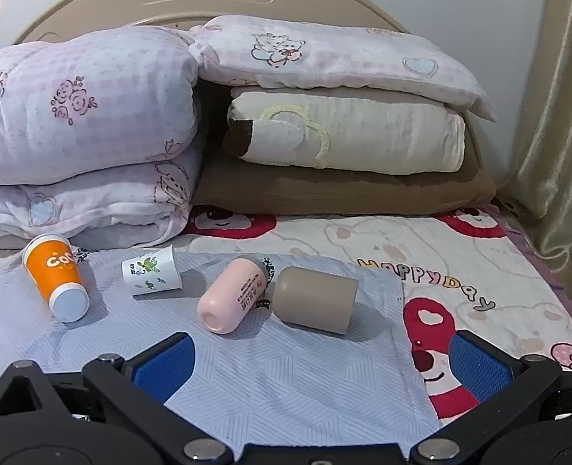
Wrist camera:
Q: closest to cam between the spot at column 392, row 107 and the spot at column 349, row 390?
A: The spot at column 349, row 390.
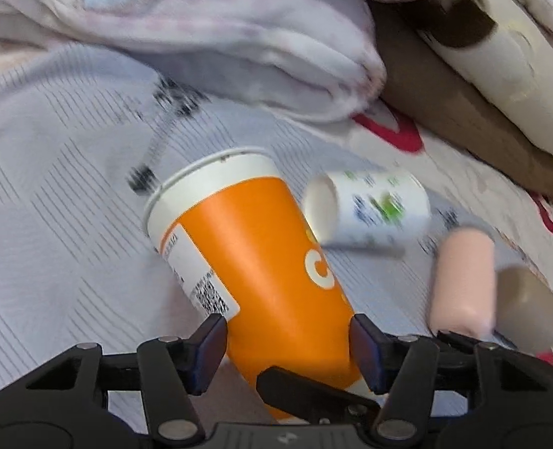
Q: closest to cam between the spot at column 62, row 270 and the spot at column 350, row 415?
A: The spot at column 350, row 415.
